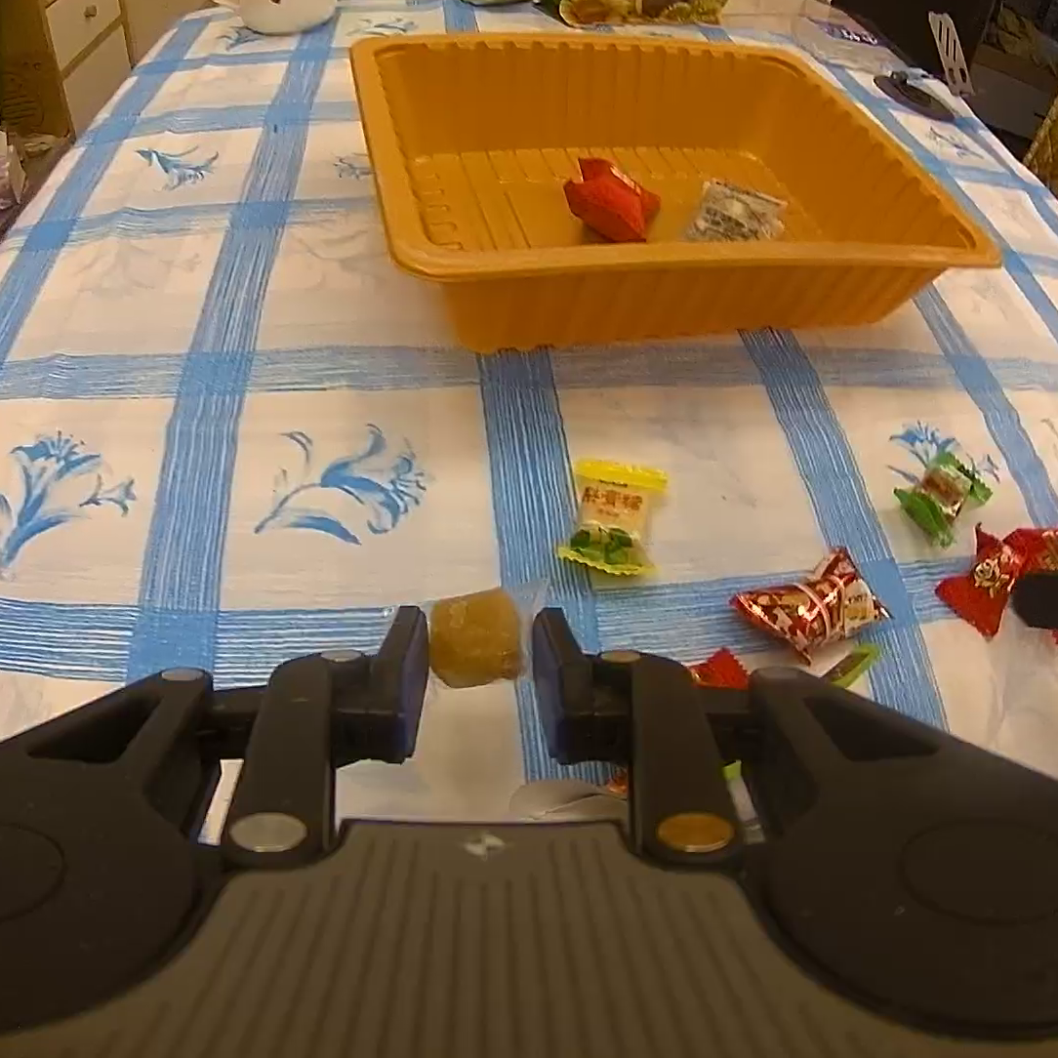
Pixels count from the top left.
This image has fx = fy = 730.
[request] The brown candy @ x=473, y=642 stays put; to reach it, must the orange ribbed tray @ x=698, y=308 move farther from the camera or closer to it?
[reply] Closer.
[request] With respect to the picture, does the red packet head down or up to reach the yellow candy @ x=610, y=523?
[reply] Down.
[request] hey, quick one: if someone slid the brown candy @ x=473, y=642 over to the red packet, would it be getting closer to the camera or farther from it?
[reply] Farther.
